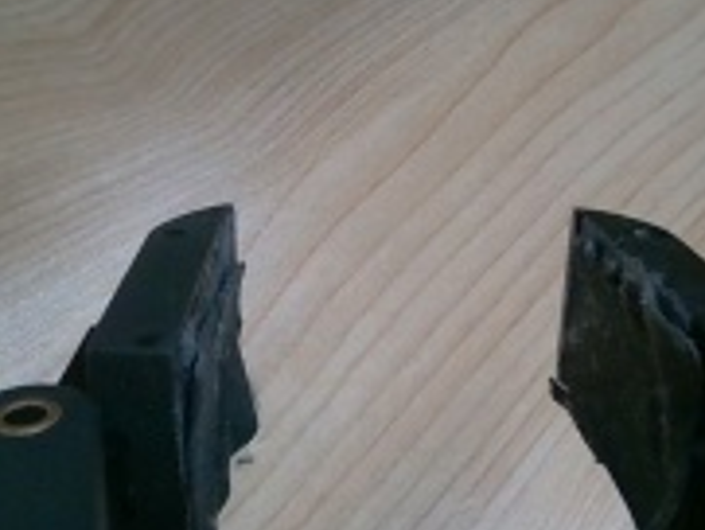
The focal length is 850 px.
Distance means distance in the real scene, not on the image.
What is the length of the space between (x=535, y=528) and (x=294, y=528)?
5.3 centimetres

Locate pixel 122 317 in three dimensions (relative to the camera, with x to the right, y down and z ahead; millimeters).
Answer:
(-21, 5, 77)

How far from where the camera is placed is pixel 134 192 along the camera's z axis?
0.516 feet

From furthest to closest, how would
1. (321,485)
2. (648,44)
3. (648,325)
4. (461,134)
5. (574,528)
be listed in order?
1. (648,44)
2. (461,134)
3. (574,528)
4. (321,485)
5. (648,325)

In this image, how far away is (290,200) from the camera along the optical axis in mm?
173

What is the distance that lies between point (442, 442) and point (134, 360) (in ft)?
0.349

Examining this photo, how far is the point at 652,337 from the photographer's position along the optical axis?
0.083 metres

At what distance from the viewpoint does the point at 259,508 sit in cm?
14.5

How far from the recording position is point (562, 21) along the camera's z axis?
238 mm

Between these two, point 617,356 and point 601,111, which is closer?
point 617,356

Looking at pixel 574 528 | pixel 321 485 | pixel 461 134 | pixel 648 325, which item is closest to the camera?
pixel 648 325

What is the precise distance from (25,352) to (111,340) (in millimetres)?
73

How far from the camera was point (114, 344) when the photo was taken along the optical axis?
0.072 m

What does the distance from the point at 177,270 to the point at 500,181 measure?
0.129 metres

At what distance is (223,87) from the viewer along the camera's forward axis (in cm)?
17.6

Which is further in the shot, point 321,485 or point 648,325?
point 321,485

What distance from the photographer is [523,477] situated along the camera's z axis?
0.174 metres

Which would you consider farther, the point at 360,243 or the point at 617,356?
the point at 360,243

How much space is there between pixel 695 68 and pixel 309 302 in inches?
6.32

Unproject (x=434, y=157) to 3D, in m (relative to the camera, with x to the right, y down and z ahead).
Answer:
(0.019, -0.025, 0.195)

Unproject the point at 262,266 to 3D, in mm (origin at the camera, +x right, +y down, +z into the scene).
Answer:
(-18, 0, 164)

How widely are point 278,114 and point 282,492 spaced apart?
0.079 meters

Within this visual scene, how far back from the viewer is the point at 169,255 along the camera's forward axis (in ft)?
0.297
